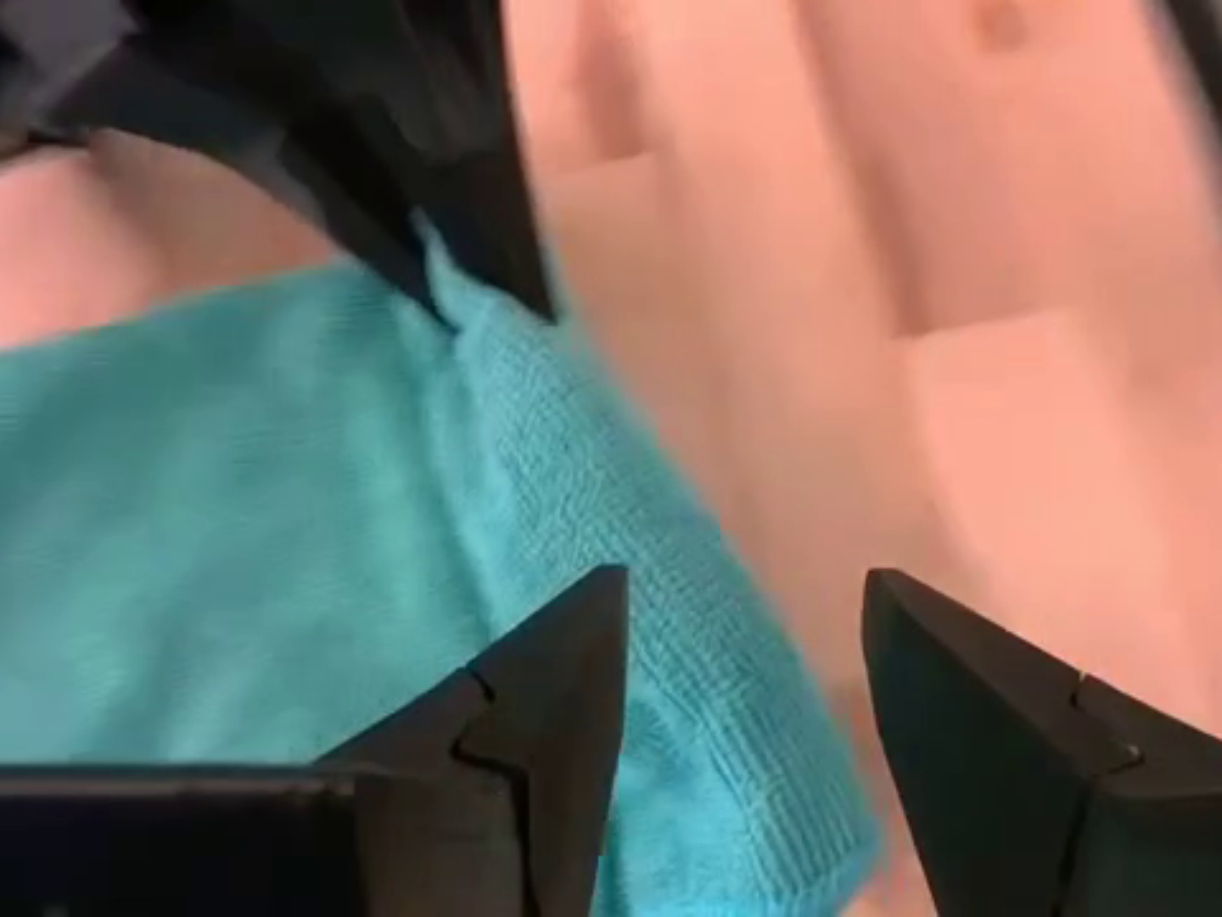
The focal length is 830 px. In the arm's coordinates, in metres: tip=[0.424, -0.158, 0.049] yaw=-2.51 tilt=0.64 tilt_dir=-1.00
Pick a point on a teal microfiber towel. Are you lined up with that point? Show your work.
Teal microfiber towel: at (230, 505)
Going straight down, the gripper lands at: (735, 637)
Error right in the image ≈ -0.099 m
Error up in the image ≈ 0.026 m
Image right, in the arm's axes = (cos(yaw), sin(yaw)) = (cos(-2.51), sin(-2.51)) = (-0.807, -0.590)
Image up, in the arm's axes = (-sin(yaw), cos(yaw)) = (0.590, -0.807)
Move = error right × image right + error up × image up = -0.099 × (-0.807, -0.590) + 0.026 × (0.590, -0.807) = (0.095, 0.037) m
Target = tip + move = (0.424, -0.158) + (0.095, 0.037) = (0.519, -0.121) m
Length of the move = √(0.095² + 0.037²) = 0.102 m
Lined up (within 0.02 m)? 0.102 ≥ 0.02, so no
